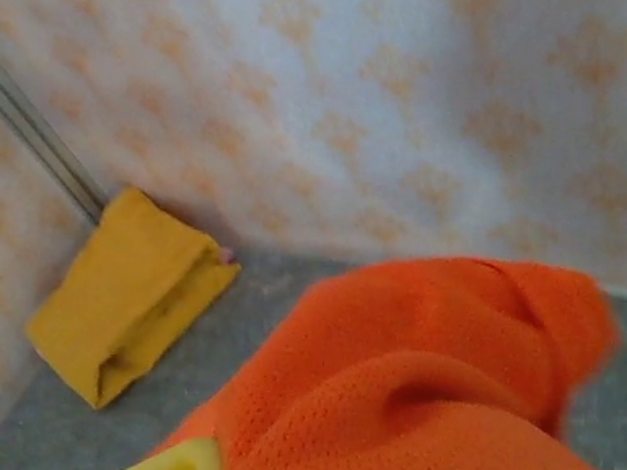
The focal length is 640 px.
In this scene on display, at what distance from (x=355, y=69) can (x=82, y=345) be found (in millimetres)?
422

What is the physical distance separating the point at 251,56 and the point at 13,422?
51.3 cm

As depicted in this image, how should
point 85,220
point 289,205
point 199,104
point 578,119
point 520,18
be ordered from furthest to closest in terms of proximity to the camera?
point 85,220 → point 289,205 → point 199,104 → point 578,119 → point 520,18

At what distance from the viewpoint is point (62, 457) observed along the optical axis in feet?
2.157

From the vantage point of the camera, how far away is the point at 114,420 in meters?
0.667

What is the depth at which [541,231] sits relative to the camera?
57.6 cm

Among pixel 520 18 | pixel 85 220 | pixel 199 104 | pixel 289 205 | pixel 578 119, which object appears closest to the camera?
pixel 520 18

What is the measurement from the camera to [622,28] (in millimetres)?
415

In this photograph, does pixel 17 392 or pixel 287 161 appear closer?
pixel 287 161

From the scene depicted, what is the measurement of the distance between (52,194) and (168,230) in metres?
0.201

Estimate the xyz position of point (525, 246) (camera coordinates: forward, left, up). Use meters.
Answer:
(0.599, -0.189, -0.010)

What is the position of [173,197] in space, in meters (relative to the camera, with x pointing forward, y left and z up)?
(0.798, 0.179, 0.048)

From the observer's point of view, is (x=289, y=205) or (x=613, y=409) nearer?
(x=613, y=409)

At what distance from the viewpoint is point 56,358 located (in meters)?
0.707

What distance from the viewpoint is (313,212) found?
696mm

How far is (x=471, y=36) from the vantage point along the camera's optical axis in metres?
0.460

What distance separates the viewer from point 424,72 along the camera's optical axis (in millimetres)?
499

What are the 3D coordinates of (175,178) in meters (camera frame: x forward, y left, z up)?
(0.764, 0.169, 0.070)

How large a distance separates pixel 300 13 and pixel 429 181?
19.0 cm

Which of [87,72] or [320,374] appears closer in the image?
[320,374]

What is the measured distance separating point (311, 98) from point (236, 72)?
7.5 cm

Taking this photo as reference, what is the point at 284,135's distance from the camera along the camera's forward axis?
62.2 cm

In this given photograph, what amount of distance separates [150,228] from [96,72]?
196 mm
